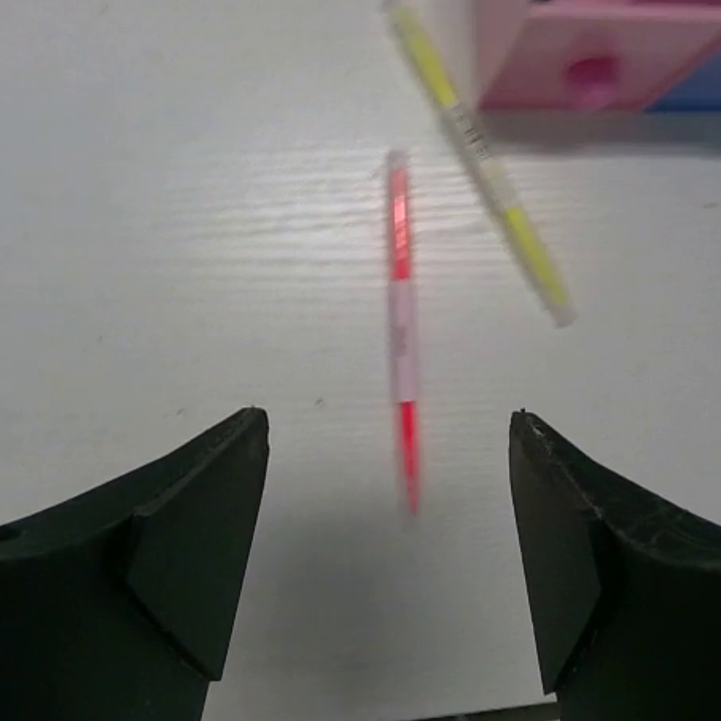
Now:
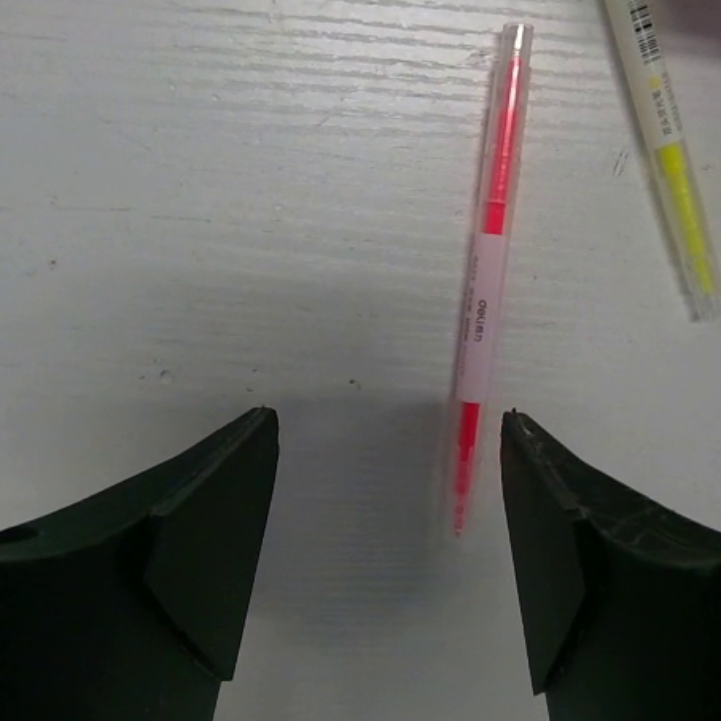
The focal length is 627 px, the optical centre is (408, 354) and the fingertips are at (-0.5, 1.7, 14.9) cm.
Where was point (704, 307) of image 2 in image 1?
[563, 317]
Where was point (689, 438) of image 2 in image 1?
[578, 416]
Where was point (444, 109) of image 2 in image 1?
[358, 207]
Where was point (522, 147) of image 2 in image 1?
[414, 224]
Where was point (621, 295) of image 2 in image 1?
[501, 314]
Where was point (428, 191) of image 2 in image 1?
[355, 260]
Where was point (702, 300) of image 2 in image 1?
[561, 312]
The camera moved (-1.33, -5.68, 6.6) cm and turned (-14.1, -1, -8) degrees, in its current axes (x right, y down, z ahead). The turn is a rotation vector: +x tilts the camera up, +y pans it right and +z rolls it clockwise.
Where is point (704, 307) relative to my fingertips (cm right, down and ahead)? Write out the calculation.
In image 1: (563, 317)
Lens distortion: small
Without the rotation = (563, 317) rotated by (14.1, 1, 8) degrees = (596, 181)
Disparity in y = 181 − 307 = -126 px
Pixels from centre = 181 − 354 = -173 px
Depth = (focal length × move down − pixels from centre × move ahead) / disparity = (627 × (-5.68) − (-173) × 6.6) / (-126) = (-3561.36 − (-1141.8)) / (-126) = -2419.56 / (-126) = 19.2 cm
Right of the camera = (x − centre x) × depth / focal length = (704 − 408) × 19.2 / 627 = 9.1 cm
Down from the camera = (y − centre y) × depth / focal length = (307 − 354) × 19.2 / 627 = -1.4 cm
Offset = (right, down, depth) − fingertips = (9.1, -1.4, 19.2) − (-0.5, 1.7, 14.9) = (9.6, -3.1, 4.3) cm
Between the fingers? no
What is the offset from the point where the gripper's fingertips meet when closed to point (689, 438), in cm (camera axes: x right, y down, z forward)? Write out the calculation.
In image 1: (578, 416)
Lens distortion: small
Without the rotation = (578, 416) rotated by (14.1, 1, 8) degrees = (591, 285)
Disparity in y = 285 − 438 = -153 px
Pixels from centre = 285 − 354 = -69 px
Depth = (focal length × move down − pixels from centre × move ahead) / disparity = (627 × (-5.68) − (-69) × 6.6) / (-153) = (-3561.36 − (-455.4)) / (-153) = -3105.96 / (-153) = 20.3 cm
Right of the camera = (x − centre x) × depth / focal length = (689 − 408) × 20.3 / 627 = 9.1 cm
Down from the camera = (y − centre y) × depth / focal length = (438 − 354) × 20.3 / 627 = 2.7 cm
Offset = (right, down, depth) − fingertips = (9.1, 2.7, 20.3) − (-0.5, 1.7, 14.9) = (9.6, 1.0, 5.4) cm
Between the fingers? no
